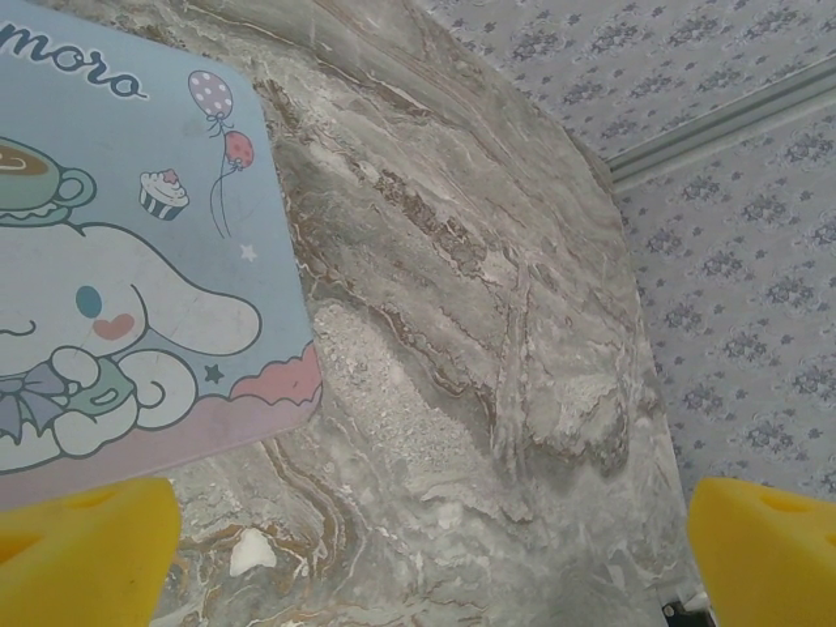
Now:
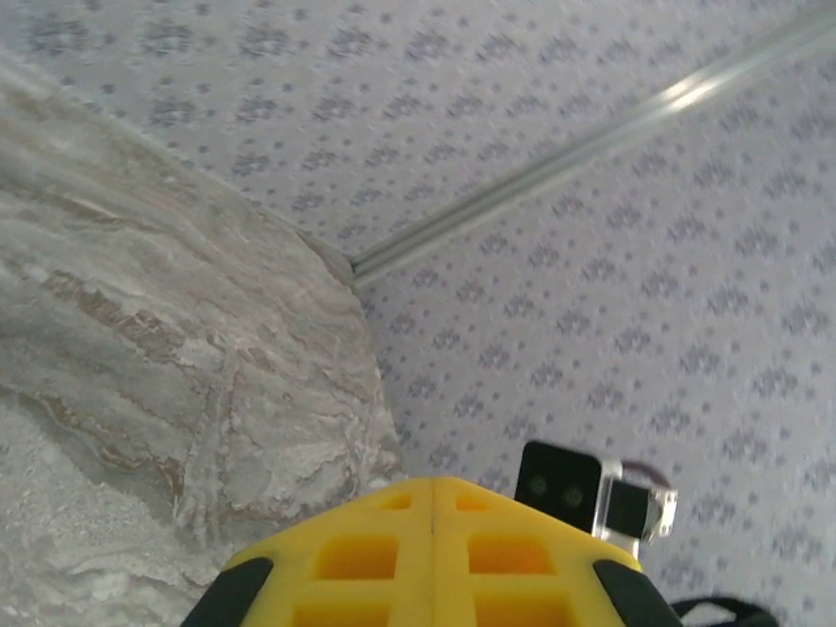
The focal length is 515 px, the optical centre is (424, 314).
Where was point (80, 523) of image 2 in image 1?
[424, 448]
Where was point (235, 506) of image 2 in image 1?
[536, 439]
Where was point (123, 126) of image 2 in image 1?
[419, 0]
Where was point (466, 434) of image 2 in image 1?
[738, 379]
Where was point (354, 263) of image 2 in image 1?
[611, 167]
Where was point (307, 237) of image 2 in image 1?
[571, 135]
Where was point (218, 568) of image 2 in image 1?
[527, 505]
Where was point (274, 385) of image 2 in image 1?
[558, 308]
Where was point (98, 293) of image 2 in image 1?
[417, 196]
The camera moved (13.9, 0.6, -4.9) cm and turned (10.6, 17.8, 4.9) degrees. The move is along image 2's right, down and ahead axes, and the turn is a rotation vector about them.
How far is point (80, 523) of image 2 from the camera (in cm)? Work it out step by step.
In image 1: (424, 448)
Lens distortion: small
Without the rotation = (424, 448) rotated by (-10.6, -17.8, -4.9) degrees = (270, 573)
Disparity in x = 270 - 80 = 190 px
Pixels from centre = 270 - 424 = -154 px
Depth = (focal length · move right - pixels from centre · move ahead) / disparity = (515 · 13.9 - (-154) · (-4.9)) / 190 = (7158.5 - 754.6) / 190 = 6403.9 / 190 = 33.7 cm
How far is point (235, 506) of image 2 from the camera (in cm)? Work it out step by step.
In image 1: (536, 439)
Lens distortion: small
Without the rotation = (536, 439) rotated by (-10.6, -17.8, -4.9) degrees = (391, 539)
Disparity in x = 391 - 235 = 156 px
Pixels from centre = 391 - 424 = -33 px
Depth = (focal length · move right - pixels from centre · move ahead) / disparity = (515 · 13.9 - (-33) · (-4.9)) / 156 = (7158.5 - 161.7) / 156 = 6996.8 / 156 = 44.9 cm
